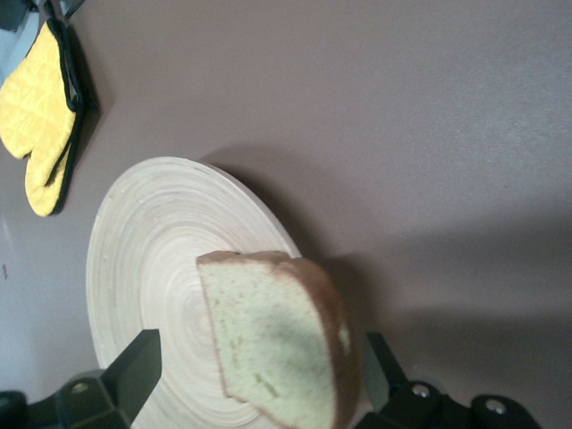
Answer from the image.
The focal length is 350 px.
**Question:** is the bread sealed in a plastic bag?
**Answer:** No, the bread is unwrapped.

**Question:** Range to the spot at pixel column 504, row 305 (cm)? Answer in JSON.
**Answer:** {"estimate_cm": 18.5}

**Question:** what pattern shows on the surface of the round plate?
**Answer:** It has concentric rings, like wood grain circles.

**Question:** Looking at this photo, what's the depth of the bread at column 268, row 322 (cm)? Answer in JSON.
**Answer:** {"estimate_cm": 21.6}

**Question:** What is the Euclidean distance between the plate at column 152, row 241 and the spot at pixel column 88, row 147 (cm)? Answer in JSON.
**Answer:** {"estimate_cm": 19.4}

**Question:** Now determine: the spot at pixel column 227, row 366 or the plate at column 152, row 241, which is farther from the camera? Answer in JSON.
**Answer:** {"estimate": "plate at column 152, row 241"}

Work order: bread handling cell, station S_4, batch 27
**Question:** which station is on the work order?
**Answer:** The work order lists station S_4.

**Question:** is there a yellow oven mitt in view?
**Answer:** Yes, there's a yellow mitt at the top left.

